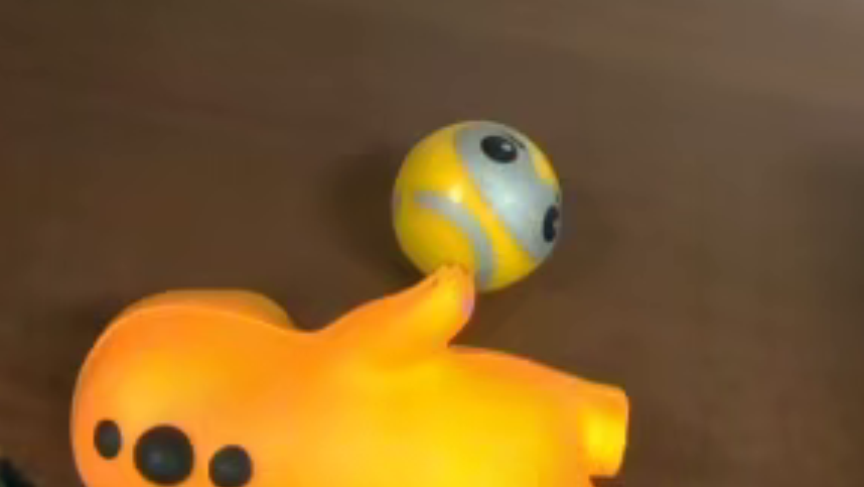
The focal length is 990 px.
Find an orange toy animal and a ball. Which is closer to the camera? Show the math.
Orange toy animal: at (354, 449), depth: about 21.4 cm
Ball: at (475, 189), depth: about 30.7 cm
Comparison: 21.4 < 30.7
Closer: orange toy animal
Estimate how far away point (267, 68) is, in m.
0.441
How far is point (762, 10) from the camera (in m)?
0.556
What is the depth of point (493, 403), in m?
0.229
